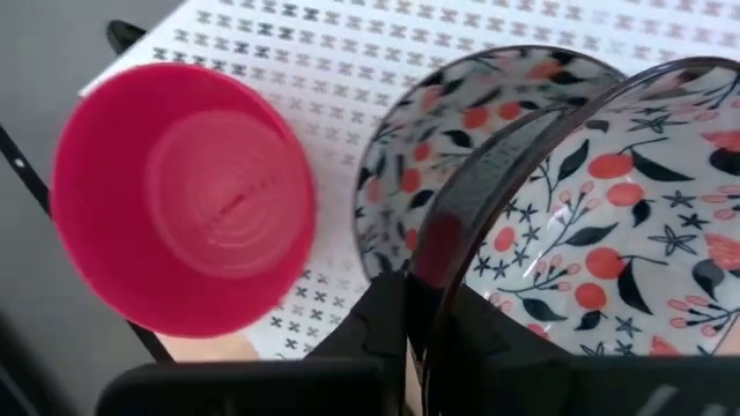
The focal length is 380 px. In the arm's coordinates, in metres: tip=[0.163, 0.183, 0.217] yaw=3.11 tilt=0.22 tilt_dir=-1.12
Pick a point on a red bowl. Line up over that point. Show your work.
Red bowl: pixel (183, 203)
Where the gripper would land: (410, 226)
Gap right in the image ≈ -0.124 m
Gap up in the image ≈ 0.008 m
Image right, in the arm's axes = (cos(yaw), sin(yaw)) = (cos(3.11), sin(3.11)) = (-1.000, 0.032)
Image up, in the arm's axes = (-sin(yaw), cos(yaw)) = (-0.032, -1.000)
Move = gap right × image right + gap up × image up = -0.124 × (-1.000, 0.032) + 0.008 × (-0.032, -1.000) = (0.124, -0.012) m
Target = tip + move = (0.163, 0.183) + (0.124, -0.012) = (0.287, 0.171) m
Length of the move = √(0.124² + (-0.012)²) = 0.125 m
Lined up before moving (within 0.02 m)? 0.125 ≥ 0.02, so no
